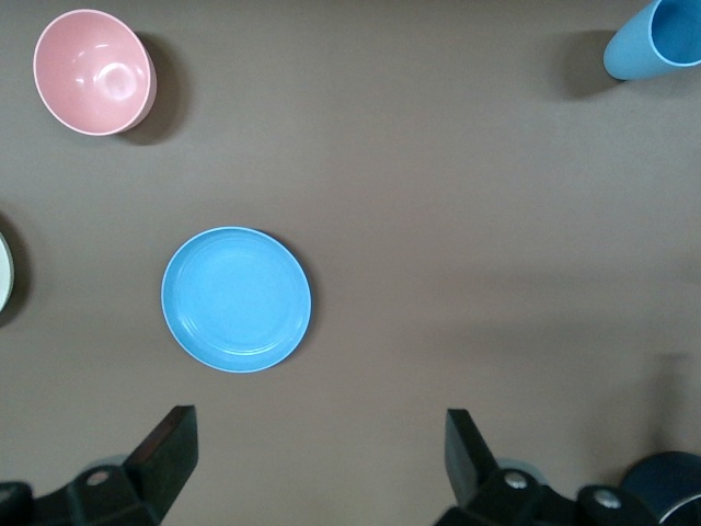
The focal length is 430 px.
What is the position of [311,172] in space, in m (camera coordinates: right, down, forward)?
(-0.054, -0.118, 0.546)

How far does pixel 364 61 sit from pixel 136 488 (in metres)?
0.52

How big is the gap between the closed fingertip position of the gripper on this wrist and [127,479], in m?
0.07

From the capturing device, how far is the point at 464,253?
1.825ft

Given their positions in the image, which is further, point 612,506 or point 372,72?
point 372,72

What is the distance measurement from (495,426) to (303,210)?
403 mm

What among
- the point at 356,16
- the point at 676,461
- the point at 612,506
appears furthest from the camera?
the point at 676,461

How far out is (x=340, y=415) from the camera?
23.72 inches

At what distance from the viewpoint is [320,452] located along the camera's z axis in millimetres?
614

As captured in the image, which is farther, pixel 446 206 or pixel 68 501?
pixel 446 206

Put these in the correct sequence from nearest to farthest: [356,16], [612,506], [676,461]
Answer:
[612,506] → [356,16] → [676,461]

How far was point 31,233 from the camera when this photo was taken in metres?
0.57

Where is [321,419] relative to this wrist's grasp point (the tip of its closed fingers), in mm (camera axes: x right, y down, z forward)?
(-35, 161, 441)

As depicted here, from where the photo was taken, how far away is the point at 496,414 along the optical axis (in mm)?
594

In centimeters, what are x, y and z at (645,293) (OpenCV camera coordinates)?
(38.7, 3.8, 55.6)

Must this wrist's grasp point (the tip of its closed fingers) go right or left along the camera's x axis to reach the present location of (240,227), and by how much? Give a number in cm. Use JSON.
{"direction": "left", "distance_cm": 13.3}

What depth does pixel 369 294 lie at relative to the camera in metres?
0.57

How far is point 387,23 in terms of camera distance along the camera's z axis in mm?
512

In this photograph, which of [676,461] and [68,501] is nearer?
[68,501]

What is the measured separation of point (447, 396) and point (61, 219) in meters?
0.58

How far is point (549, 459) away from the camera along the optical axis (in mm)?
603

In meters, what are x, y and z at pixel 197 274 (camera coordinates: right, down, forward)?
(-0.210, 0.013, 0.572)

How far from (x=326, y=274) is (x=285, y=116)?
8.23 inches

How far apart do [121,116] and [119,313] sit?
0.867 ft

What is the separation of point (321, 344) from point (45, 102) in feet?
1.46

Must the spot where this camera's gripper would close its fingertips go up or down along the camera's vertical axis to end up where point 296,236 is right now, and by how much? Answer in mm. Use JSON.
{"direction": "up", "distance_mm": 97}

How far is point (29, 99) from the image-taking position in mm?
543
